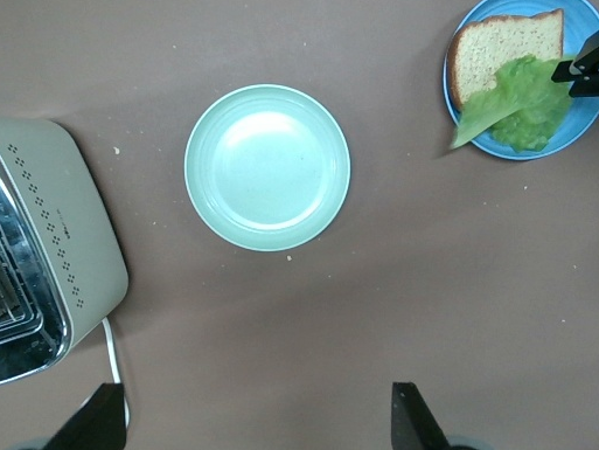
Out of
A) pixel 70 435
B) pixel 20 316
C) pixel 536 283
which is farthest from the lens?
pixel 536 283

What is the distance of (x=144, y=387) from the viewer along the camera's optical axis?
61.7cm

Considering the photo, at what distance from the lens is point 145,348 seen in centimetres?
60.6

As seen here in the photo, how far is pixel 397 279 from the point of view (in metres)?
0.597

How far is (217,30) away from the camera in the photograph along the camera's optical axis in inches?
20.90

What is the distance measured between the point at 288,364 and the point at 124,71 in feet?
1.409

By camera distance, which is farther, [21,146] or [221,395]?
[221,395]

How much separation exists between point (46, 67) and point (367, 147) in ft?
1.318

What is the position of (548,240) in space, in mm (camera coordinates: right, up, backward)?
(323, -20, -592)

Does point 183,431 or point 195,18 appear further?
point 183,431

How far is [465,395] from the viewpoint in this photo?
632mm

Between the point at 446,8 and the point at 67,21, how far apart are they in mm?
450

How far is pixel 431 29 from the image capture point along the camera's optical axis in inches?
21.20

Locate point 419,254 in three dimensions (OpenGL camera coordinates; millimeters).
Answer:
(156, -38, -591)

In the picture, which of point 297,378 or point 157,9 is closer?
point 157,9

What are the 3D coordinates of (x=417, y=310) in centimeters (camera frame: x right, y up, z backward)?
(15.7, -11.3, -60.6)

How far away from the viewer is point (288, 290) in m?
0.596

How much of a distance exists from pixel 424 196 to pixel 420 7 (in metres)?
0.226

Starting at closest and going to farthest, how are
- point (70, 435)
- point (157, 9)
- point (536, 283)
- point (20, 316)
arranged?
1. point (70, 435)
2. point (20, 316)
3. point (157, 9)
4. point (536, 283)

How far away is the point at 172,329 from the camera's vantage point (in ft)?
1.975

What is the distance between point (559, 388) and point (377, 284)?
30.1cm

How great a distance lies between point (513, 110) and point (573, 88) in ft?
0.201

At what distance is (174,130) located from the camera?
55.2 centimetres
